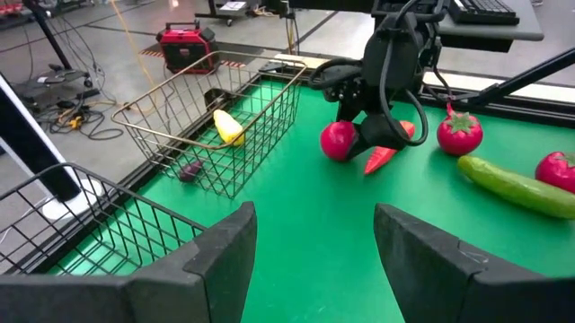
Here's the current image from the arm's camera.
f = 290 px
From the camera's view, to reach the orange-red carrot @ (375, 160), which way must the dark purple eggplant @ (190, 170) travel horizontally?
right

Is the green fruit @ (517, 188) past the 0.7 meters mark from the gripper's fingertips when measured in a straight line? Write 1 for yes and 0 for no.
0

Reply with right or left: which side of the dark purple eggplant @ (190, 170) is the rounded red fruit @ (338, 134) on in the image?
right

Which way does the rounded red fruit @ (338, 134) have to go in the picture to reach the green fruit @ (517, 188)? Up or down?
down

